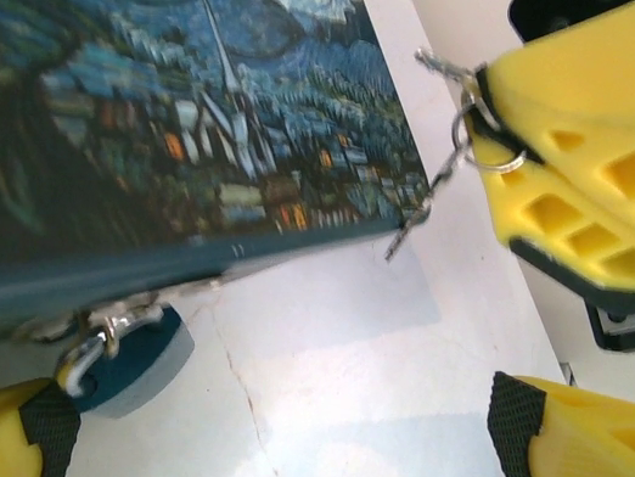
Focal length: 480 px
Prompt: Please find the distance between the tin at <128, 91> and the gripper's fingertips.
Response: About 6.6 cm.

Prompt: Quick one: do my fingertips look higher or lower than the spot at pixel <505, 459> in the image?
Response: Higher.

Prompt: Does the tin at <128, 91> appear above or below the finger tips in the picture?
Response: Above.

